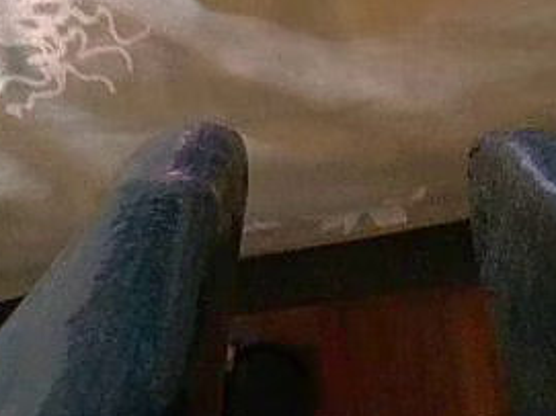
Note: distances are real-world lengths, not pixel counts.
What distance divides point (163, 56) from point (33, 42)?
0.043 m

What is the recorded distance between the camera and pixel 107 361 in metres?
0.061

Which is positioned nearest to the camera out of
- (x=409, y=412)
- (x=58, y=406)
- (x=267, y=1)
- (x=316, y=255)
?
(x=58, y=406)

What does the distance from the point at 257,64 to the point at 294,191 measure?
50 millimetres

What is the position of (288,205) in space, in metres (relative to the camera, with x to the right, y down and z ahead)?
(0.003, -0.001, 0.301)

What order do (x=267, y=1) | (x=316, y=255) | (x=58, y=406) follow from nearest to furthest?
(x=58, y=406)
(x=267, y=1)
(x=316, y=255)

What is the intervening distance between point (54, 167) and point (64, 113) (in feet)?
0.067

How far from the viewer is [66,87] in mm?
272

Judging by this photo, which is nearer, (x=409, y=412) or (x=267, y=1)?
(x=267, y=1)

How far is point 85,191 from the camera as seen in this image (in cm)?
29.1

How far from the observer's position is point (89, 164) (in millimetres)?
285

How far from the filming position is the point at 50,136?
0.279 metres

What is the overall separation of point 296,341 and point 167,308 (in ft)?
2.129

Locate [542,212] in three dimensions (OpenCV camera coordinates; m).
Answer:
(0.025, 0.000, 0.078)

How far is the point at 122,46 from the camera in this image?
0.267 meters

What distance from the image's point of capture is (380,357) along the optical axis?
0.701 meters

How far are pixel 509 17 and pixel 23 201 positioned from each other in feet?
0.585

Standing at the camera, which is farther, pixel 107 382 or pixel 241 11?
pixel 241 11

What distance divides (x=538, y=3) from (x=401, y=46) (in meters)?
0.046

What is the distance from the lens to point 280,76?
27.2cm

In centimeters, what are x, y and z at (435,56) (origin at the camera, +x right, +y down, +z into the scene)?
(5.2, -5.0, 26.4)

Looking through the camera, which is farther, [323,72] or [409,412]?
[409,412]

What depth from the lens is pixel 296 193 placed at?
0.296 meters
